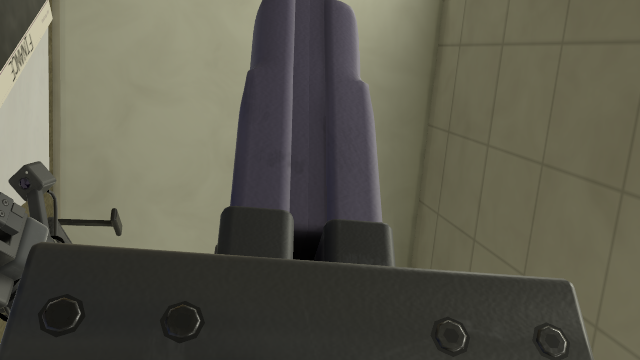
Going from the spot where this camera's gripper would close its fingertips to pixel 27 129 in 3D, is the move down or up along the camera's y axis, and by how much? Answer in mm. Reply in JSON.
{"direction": "up", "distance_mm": 46}

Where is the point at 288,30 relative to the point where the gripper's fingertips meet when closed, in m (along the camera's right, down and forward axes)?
(-0.002, 0.005, -0.015)

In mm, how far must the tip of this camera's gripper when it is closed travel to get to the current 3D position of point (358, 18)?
4266

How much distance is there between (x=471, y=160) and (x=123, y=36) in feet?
8.076

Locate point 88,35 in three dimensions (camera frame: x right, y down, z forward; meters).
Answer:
(-1.552, -0.969, 3.926)

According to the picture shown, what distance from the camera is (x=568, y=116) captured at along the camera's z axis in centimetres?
276.6

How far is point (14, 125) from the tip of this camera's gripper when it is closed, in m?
0.851

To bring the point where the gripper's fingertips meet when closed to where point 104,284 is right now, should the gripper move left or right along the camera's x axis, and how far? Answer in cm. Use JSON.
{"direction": "left", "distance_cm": 2.1}

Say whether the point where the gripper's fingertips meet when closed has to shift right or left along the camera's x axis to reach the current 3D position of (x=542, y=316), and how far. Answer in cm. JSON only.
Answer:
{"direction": "right", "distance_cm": 3.2}

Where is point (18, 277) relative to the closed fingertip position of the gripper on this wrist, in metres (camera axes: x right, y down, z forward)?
(-0.204, 0.100, 0.276)

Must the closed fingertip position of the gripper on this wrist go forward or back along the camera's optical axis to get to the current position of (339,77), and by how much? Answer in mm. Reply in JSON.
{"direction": "back", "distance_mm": 20}

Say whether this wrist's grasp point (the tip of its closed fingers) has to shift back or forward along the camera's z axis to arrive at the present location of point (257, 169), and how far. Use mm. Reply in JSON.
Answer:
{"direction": "back", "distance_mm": 35}

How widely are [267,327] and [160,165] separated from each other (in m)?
4.284

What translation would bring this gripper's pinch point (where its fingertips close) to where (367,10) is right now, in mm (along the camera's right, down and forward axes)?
(346, -1191, 4102)

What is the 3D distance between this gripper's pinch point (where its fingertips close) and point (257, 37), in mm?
18

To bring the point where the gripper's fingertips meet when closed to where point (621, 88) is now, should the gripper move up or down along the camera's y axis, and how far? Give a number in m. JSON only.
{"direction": "up", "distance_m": 0.345}

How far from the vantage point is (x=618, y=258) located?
2392 millimetres

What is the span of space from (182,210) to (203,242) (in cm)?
29.1

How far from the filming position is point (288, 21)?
0.369 ft

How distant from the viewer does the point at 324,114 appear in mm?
101
